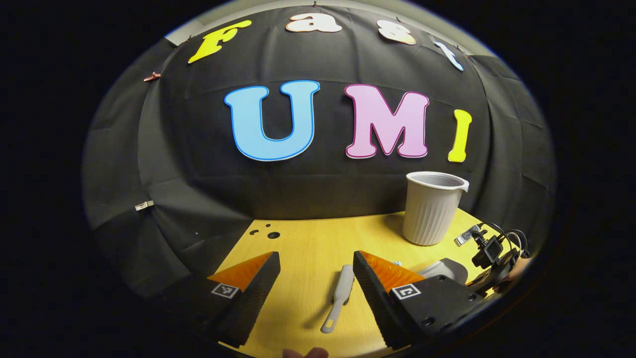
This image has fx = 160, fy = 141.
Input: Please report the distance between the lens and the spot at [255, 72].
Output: 37.7 cm
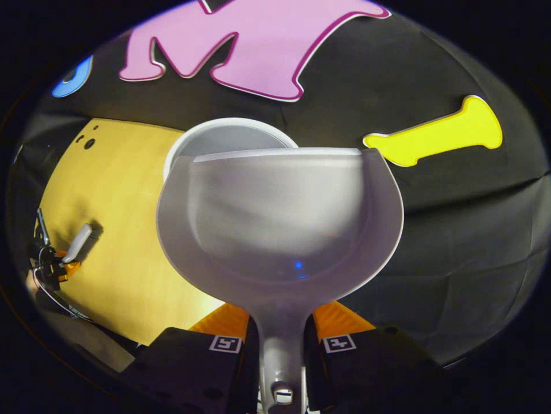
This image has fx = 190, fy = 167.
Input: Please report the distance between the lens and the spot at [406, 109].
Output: 19.2 cm
